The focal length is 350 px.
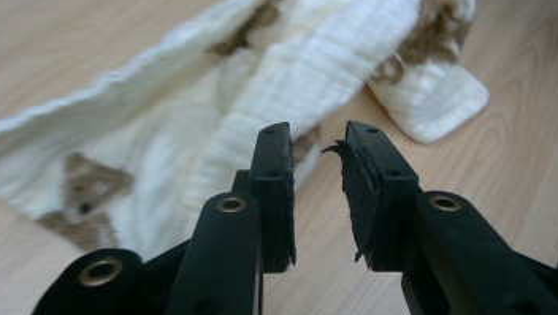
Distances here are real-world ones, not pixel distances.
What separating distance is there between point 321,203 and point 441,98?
97 mm

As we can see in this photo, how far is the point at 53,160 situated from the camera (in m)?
0.17

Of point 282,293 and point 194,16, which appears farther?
point 194,16

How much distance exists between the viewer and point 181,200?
0.544ft

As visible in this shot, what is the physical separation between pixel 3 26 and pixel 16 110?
63 mm

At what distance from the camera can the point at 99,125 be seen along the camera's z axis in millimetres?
173

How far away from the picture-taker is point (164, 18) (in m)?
0.22

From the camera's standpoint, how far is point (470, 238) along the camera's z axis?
2.41 inches

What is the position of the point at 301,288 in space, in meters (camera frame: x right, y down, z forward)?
(0.011, 0.059, 0.155)

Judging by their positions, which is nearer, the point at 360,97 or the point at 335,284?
the point at 335,284

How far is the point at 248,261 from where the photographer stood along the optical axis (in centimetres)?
6.0

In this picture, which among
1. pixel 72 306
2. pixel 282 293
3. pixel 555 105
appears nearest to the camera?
pixel 72 306

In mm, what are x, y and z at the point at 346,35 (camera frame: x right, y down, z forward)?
(30, -54, 151)

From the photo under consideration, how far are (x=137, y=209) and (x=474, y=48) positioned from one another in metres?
0.24

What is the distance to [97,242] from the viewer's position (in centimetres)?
15.7

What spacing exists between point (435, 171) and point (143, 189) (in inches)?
6.04

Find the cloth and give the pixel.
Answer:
(306, 62)

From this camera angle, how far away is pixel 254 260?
0.06 metres
